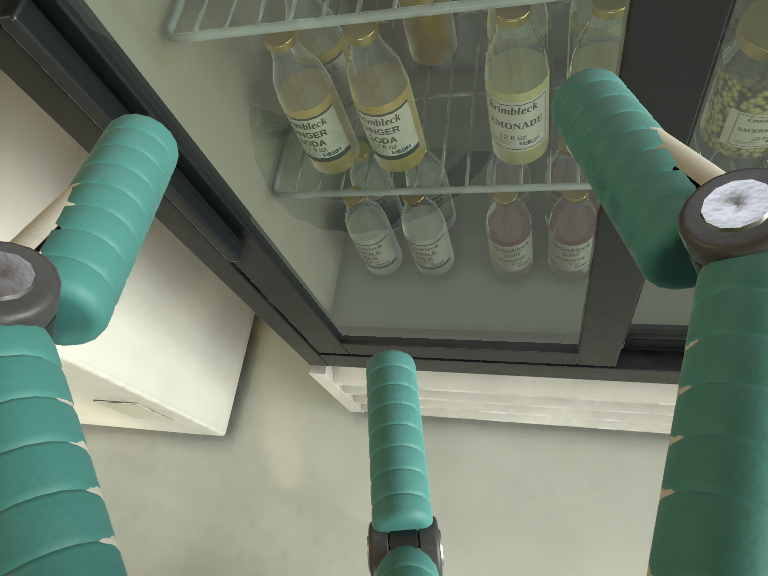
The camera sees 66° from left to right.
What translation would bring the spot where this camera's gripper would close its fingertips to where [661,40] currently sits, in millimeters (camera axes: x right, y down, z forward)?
(156, -126, 198)

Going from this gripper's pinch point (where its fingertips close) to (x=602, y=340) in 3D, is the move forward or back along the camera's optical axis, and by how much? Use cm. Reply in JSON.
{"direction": "forward", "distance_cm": 59.2}

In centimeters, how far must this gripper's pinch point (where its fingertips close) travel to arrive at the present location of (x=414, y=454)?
5.3

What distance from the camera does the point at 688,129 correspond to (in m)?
0.386

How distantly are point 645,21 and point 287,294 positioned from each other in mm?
501

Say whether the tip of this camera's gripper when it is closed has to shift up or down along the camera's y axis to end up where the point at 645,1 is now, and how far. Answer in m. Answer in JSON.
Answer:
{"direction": "up", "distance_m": 0.138}

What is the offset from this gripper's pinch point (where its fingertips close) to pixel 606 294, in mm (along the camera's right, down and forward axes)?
(232, 18, 481)

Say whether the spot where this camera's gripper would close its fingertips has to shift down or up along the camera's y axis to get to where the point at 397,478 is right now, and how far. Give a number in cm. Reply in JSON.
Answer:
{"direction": "down", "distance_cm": 5.5}

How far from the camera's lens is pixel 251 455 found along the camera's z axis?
47.34 inches

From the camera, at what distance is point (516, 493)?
3.455ft

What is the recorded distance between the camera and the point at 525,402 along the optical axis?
3.152 ft

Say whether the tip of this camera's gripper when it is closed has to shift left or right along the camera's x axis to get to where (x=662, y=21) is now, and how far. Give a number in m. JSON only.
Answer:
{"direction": "right", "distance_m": 0.151}

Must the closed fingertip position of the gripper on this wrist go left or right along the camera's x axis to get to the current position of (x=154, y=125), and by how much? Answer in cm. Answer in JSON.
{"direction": "left", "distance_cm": 4.1}

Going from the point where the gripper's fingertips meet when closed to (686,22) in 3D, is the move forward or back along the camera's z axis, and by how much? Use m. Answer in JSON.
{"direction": "forward", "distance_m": 0.186}

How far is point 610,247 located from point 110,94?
424 mm

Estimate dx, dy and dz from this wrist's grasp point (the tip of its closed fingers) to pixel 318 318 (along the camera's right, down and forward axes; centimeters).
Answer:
(-8.4, 5.1, 65.0)

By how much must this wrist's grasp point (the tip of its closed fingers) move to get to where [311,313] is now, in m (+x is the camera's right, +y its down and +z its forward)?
(-0.092, 0.044, 0.637)

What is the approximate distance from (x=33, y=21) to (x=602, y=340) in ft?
2.105

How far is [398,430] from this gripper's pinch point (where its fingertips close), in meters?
0.049

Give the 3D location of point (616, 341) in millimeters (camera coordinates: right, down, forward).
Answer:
(282, 65, 718)
